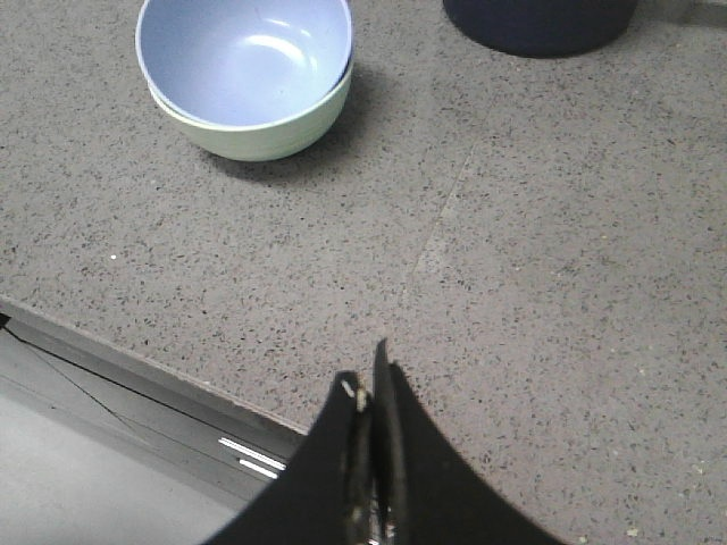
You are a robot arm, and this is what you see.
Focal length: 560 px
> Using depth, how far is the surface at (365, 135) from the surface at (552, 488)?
252 mm.
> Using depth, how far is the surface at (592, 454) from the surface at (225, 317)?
204 mm.
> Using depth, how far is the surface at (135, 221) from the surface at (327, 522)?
333 mm.
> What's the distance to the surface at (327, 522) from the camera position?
65 mm.
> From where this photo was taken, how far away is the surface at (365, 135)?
397 mm.
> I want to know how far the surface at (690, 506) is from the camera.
255 mm.
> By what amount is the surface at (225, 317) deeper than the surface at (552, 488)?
58 mm.
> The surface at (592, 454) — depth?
270 mm.
